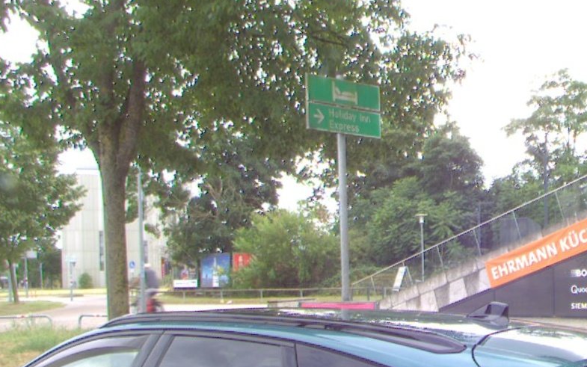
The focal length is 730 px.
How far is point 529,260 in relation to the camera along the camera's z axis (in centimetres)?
2024

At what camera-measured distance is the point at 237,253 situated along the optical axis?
61478 mm

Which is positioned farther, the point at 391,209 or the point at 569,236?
the point at 391,209

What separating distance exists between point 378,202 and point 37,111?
49437 millimetres

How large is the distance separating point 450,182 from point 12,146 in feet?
102

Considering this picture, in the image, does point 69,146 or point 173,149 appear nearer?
point 173,149

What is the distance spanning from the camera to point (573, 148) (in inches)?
2051

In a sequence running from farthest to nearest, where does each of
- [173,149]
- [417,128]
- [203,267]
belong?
1. [203,267]
2. [173,149]
3. [417,128]

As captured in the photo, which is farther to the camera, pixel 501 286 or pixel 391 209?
pixel 391 209

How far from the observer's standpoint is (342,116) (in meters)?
6.00

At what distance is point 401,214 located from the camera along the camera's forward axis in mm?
52362

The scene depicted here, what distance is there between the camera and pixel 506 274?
2074 cm

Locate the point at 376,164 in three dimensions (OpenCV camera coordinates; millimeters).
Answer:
(1039, -228, 9269)

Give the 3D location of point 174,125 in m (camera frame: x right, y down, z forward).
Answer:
(-1.47, -0.69, 10.33)

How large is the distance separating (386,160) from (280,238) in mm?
45007

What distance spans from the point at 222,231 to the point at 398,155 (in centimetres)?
5240

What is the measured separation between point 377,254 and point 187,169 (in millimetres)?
45886

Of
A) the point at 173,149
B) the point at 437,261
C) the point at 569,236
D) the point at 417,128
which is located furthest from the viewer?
the point at 437,261

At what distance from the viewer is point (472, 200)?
5240cm

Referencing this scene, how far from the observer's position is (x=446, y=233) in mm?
49477

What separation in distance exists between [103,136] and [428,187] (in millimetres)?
49500

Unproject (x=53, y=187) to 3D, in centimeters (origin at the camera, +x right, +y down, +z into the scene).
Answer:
(-1170, 38, 4110)

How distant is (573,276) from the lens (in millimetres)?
19095
